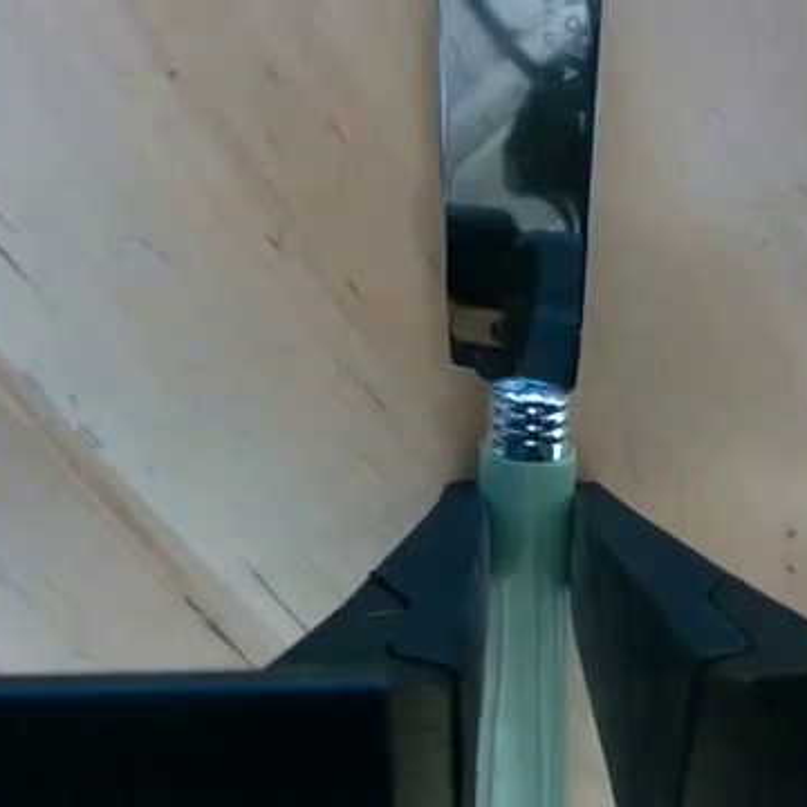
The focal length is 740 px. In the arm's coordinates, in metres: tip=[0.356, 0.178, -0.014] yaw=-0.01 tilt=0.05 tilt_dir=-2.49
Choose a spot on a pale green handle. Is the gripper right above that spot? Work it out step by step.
Pale green handle: at (527, 489)
Going straight down, the gripper lands at: (541, 523)
Offset right in the picture ≈ -0.002 m
Offset up in the picture ≈ 0.011 m
Picture right, in the arm's axes = (cos(yaw), sin(yaw)) = (cos(-0.01), sin(-0.01)) = (1.000, -0.010)
Picture up, in the arm's axes = (-sin(yaw), cos(yaw)) = (0.010, 1.000)
Move = offset right × picture right + offset up × picture up = -0.002 × (1.000, -0.010) + 0.011 × (0.010, 1.000) = (-0.002, 0.011) m
Target = tip + move = (0.356, 0.178) + (-0.002, 0.011) = (0.354, 0.189) m
Distance to move = √((-0.002)² + 0.011²) = 0.011 m
Lined up (within 0.02 m)? 0.011 < 0.02, so yes
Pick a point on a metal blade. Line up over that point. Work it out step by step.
Metal blade: at (516, 43)
Going straight down, the gripper lands at: (541, 523)
Offset right in the picture ≈ -0.005 m
Offset up in the picture ≈ 0.064 m
Picture right, in the arm's axes = (cos(yaw), sin(yaw)) = (cos(-0.01), sin(-0.01)) = (1.000, -0.010)
Picture up, in the arm's axes = (-sin(yaw), cos(yaw)) = (0.010, 1.000)
Move = offset right × picture right + offset up × picture up = -0.005 × (1.000, -0.010) + 0.064 × (0.010, 1.000) = (-0.004, 0.064) m
Target = tip + move = (0.356, 0.178) + (-0.004, 0.064) = (0.352, 0.242) m
Distance to move = √((-0.004)² + 0.064²) = 0.064 m
Lined up to begin with (within 0.02 m)? 0.064 ≥ 0.02, so no
